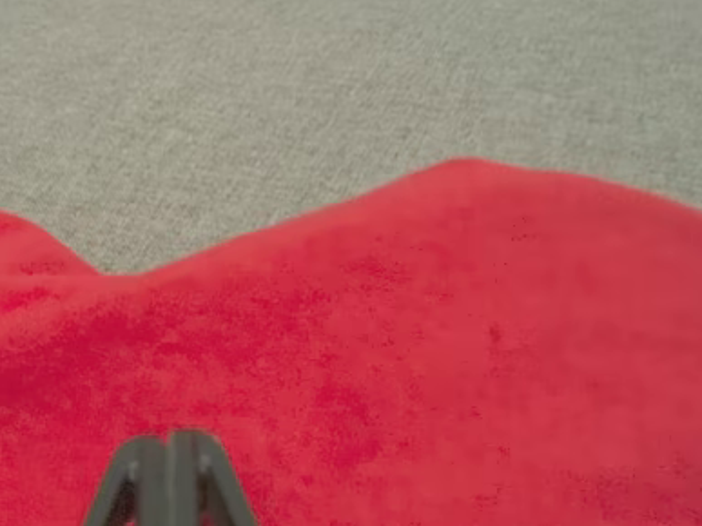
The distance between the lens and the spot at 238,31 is 28 cm.
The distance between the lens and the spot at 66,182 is 21 cm.
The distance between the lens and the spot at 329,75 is 25 cm.
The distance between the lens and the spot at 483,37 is 27 cm.
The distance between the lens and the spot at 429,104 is 24 cm.
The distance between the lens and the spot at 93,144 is 22 cm.
